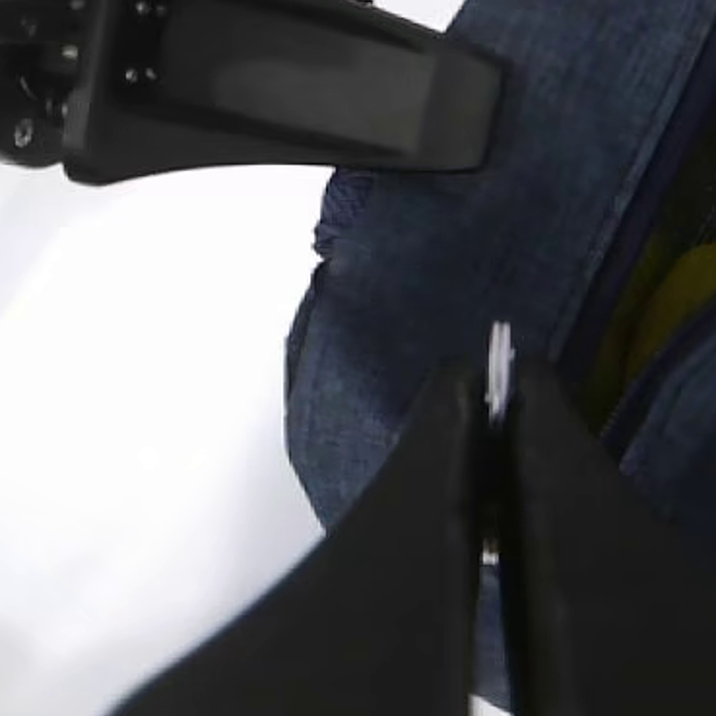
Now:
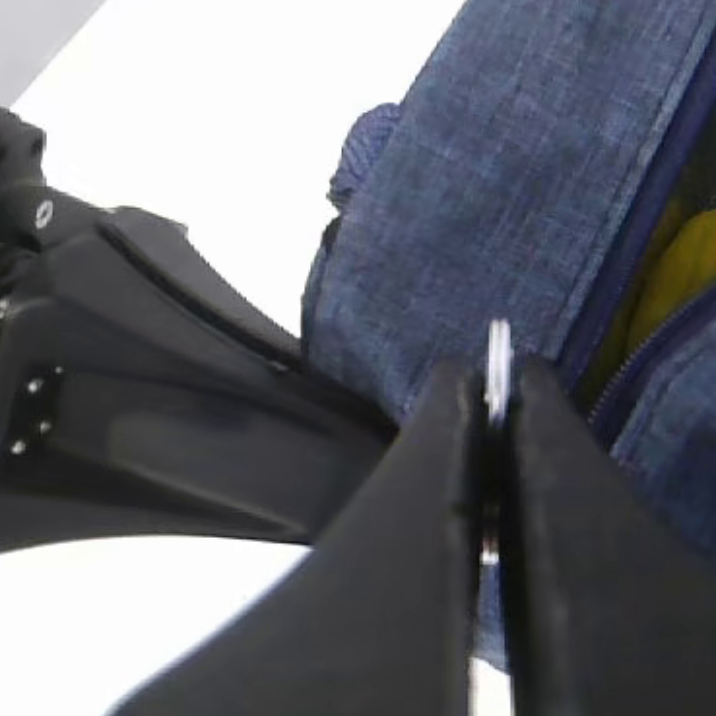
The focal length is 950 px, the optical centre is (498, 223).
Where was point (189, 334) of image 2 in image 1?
moved
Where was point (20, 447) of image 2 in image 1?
moved
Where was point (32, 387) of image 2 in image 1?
moved
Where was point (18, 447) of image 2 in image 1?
moved
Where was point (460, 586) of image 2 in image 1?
on the gripper
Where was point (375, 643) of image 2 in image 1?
on the gripper
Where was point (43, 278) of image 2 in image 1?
moved
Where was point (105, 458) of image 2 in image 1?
moved
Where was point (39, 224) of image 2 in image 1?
moved
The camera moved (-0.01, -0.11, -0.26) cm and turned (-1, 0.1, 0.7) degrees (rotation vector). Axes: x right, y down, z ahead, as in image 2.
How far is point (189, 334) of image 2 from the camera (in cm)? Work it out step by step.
Match in image 1: it moved, so can't triangulate
Estimated depth ≈ 19.1 cm
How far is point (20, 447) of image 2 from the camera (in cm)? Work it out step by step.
Match in image 1: it moved, so can't triangulate
Estimated depth ≈ 18.6 cm
